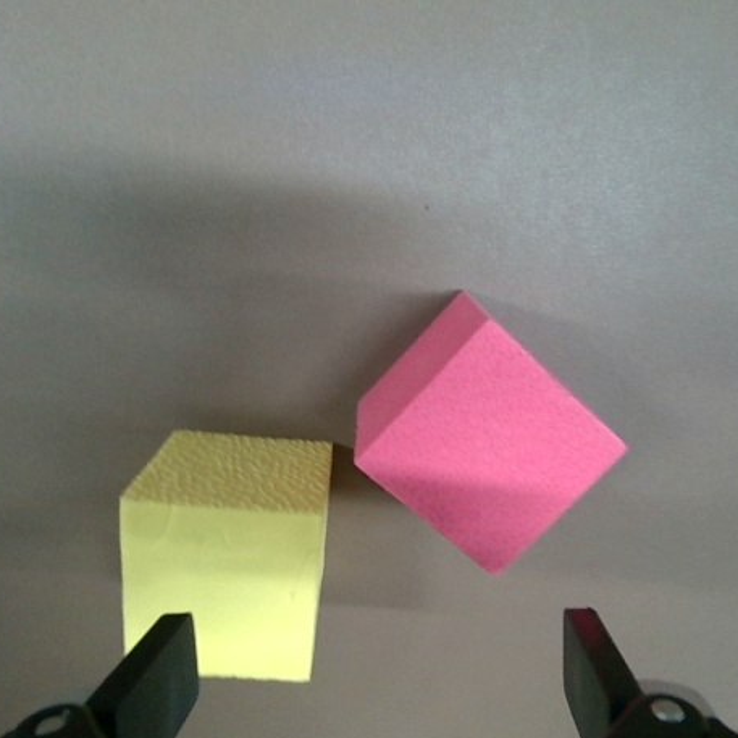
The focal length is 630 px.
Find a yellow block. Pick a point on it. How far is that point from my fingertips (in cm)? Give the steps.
Where the fingertips would meet: pixel (381, 617), depth ≈ 16.4 cm
Yellow block: pixel (222, 515), depth ≈ 18.8 cm
Ahead = object depth − fingertip depth = 18.8 − 16.4 = 2.4 cm
Right of the fingertips ≈ -4.9 cm
Down from the fingertips ≈ -2.2 cm
Distance = √(ahead² + right² + down²) = √(2.4² + (-4.9)² + (-2.2)²) = 5.9 cm
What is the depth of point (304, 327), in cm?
23.0
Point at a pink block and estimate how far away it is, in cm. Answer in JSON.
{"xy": [485, 444], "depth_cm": 18.4}
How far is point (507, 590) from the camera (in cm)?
26.9
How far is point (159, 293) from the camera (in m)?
0.223
